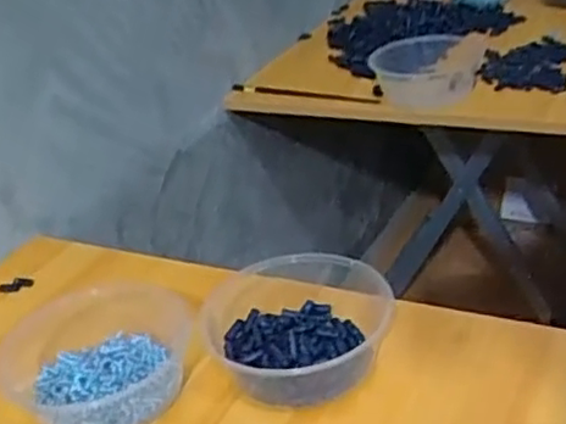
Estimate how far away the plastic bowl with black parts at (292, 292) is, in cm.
60.9
